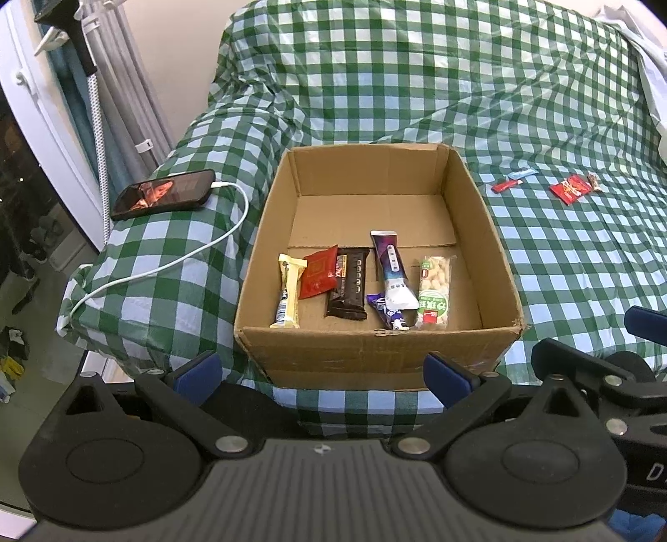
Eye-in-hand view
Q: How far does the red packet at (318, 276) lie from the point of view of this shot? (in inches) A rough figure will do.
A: 16 inches
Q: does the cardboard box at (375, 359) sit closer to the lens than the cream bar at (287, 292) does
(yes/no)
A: yes
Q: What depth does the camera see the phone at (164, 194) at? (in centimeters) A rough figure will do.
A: 38 centimeters
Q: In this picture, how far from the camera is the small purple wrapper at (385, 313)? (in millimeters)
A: 361 millimeters
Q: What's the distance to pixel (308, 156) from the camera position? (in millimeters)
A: 494 millimeters
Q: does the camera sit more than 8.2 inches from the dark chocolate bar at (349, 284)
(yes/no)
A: yes
